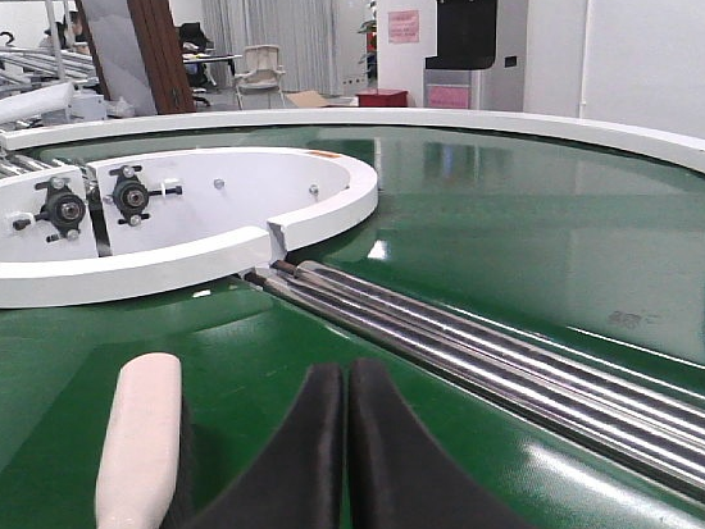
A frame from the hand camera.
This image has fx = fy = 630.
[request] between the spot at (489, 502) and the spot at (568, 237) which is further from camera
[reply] The spot at (568, 237).
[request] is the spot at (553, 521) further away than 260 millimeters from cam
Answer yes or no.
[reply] Yes.
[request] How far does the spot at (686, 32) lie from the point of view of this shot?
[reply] 3070 millimeters.
